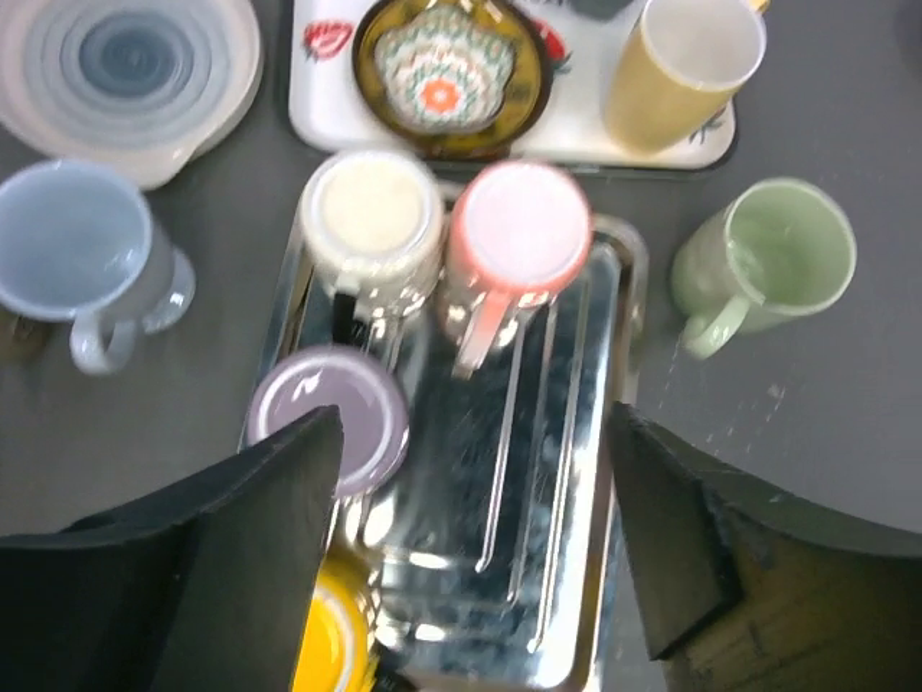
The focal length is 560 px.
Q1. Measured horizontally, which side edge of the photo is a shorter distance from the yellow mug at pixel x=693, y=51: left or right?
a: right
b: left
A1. a

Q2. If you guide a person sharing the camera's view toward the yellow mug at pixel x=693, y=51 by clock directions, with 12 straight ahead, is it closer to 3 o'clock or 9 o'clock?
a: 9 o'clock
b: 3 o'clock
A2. b

